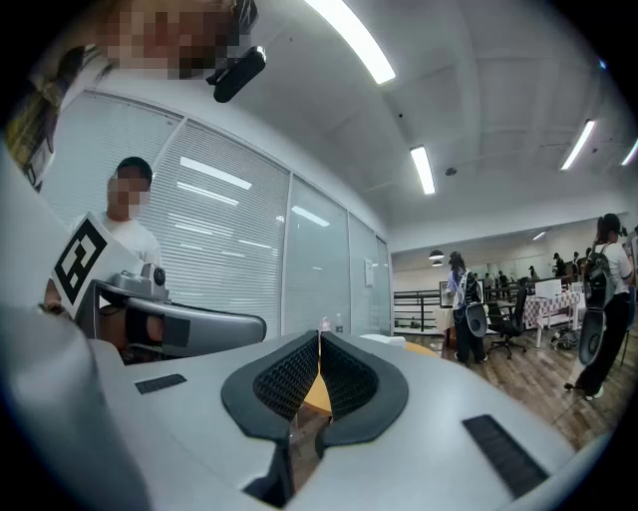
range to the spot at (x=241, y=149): 1.06 m
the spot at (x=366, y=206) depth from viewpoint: 2.92 m
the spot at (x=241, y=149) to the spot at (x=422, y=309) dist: 4.39 m
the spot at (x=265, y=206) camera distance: 1.20 m
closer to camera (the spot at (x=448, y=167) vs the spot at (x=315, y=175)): the spot at (x=315, y=175)
